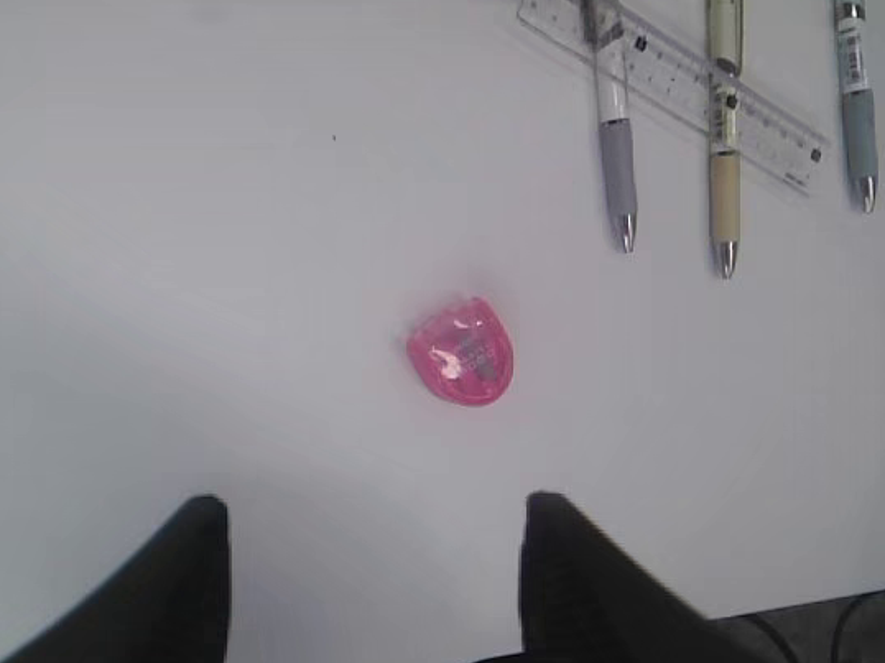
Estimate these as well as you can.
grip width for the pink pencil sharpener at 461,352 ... 3.8 cm
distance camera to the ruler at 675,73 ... 35.4 cm
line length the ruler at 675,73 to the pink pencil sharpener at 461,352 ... 15.8 cm
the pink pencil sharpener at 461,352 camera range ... 31.9 cm
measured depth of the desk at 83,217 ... 29.3 cm
